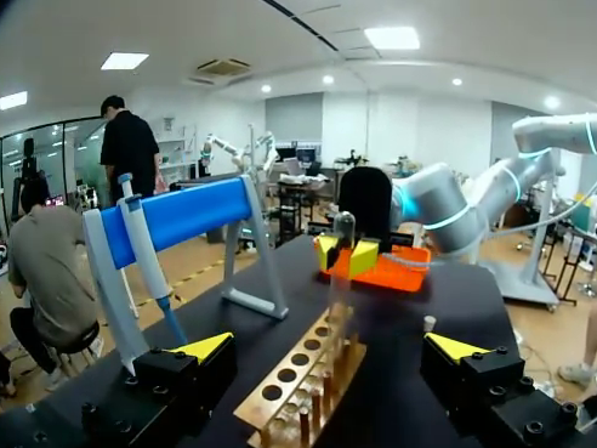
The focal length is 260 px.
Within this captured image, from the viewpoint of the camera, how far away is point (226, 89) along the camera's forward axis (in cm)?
455.9

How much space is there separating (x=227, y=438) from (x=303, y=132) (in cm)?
616.7

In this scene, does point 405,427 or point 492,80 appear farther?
point 492,80

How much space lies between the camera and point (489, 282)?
0.57 m

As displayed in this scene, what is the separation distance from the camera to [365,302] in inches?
20.85

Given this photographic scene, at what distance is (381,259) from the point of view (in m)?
0.57

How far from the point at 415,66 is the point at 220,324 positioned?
13.306 ft

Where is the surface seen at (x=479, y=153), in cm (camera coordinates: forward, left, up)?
(404.8, -351.7, 148.5)

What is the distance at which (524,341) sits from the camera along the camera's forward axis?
3.671ft

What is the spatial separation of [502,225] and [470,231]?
16.144 ft

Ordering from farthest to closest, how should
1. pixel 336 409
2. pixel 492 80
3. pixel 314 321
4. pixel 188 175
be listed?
pixel 188 175 → pixel 492 80 → pixel 314 321 → pixel 336 409

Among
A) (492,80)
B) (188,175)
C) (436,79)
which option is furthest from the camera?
(188,175)

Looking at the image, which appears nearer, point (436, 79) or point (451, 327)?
point (451, 327)

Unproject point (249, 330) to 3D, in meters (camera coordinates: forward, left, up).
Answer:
(0.449, 0.096, -0.197)

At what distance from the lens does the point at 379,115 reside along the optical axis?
481.7 cm

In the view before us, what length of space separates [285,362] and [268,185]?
9.692 ft

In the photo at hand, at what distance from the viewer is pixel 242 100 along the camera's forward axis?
5594 millimetres

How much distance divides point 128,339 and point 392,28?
3.22 meters

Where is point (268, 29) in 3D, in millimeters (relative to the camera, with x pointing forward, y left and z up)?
(2399, 423, 2297)

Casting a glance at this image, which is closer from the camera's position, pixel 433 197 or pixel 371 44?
pixel 433 197

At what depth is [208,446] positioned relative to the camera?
8.40 inches

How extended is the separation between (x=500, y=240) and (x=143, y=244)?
4.29 metres

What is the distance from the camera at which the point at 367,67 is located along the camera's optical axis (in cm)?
346.2
